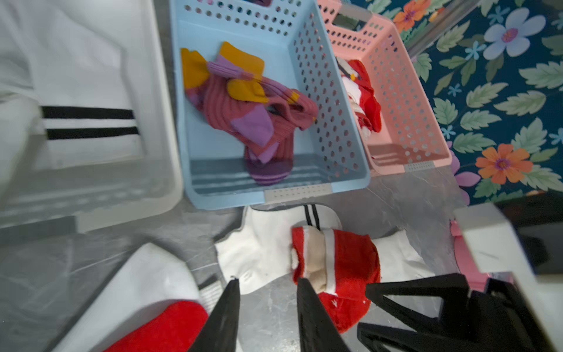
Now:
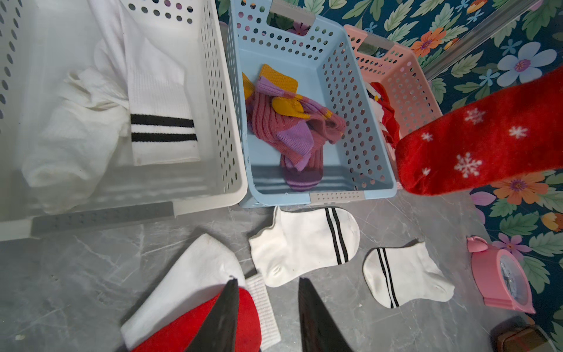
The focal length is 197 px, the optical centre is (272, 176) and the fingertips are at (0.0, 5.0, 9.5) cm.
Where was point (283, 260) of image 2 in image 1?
[254, 265]
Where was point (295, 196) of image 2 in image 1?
[246, 195]
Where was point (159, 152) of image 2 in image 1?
[87, 151]
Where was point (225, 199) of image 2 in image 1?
[156, 204]
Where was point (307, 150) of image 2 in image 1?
[265, 139]
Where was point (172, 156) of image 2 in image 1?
[105, 154]
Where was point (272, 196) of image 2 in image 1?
[216, 196]
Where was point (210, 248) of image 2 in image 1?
[153, 259]
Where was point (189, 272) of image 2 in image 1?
[130, 289]
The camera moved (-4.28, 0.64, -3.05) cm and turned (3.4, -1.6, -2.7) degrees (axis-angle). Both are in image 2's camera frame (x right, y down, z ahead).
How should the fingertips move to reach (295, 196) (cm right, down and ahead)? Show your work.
In image 1: (246, 195)
Lens distortion: small
Corrected for the turn = (246, 195) rotated by (-3.4, 1.6, 2.7) degrees = (250, 206)
Disparity in x = 250 - 295 = -45 px
Pixels from centre = 250 - 272 = -22 px
Depth = (focal length · move right - pixels from centre · move ahead) / disparity = (197 · (-4.28) - (-22) · (-3.05)) / (-45) = (-843.16 - 67.1) / (-45) = -910.26 / (-45) = 20.2 cm
Right of the camera ≈ 2.4 cm
Down from the camera ≈ 1.9 cm
From the fingertips = (right, down, depth) - fingertips = (2.4, 1.9, 20.2) - (0.0, 5.0, 9.5) = (2.4, -3.1, 10.7) cm
Between the fingers? no
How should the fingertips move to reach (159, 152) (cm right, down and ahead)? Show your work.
In image 1: (87, 151)
Lens distortion: small
Corrected for the turn = (87, 151) rotated by (-3.4, 1.6, 2.7) degrees = (99, 155)
Disparity in x = 99 - 159 = -60 px
Pixels from centre = 99 - 272 = -173 px
Depth = (focal length · move right - pixels from centre · move ahead) / disparity = (197 · (-4.28) - (-173) · (-3.05)) / (-60) = (-843.16 - 527.65) / (-60) = -1370.81 / (-60) = 22.8 cm
Right of the camera = (x - centre x) · depth / focal length = (159 - 272) · 22.8 / 197 = -13.1 cm
Down from the camera = (y - centre y) · depth / focal length = (152 - 176) · 22.8 / 197 = -2.8 cm
From the fingertips = (right, down, depth) - fingertips = (-13.1, -2.8, 22.8) - (0.0, 5.0, 9.5) = (-13.1, -7.8, 13.3) cm
Between the fingers? no
